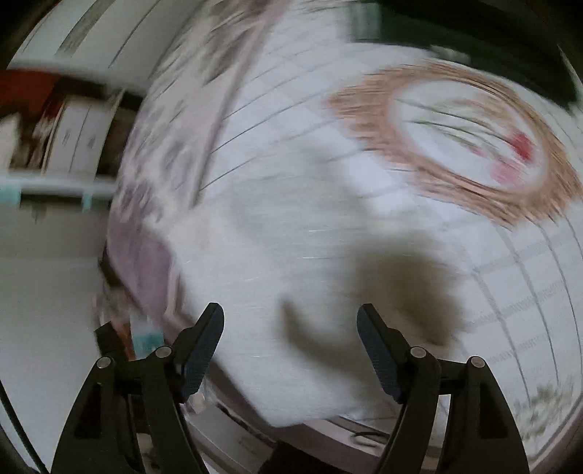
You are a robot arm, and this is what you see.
[INFO] the spot at pixel <446, 88> distance from lens: 4.1 inches
[INFO] the patterned quilt @ <456, 121> camera range: 4.1 inches
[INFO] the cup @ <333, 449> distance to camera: not in this picture
[INFO] camera-nearest of the spot at pixel <436, 313> and the spot at pixel <399, 349>: the spot at pixel <399, 349>
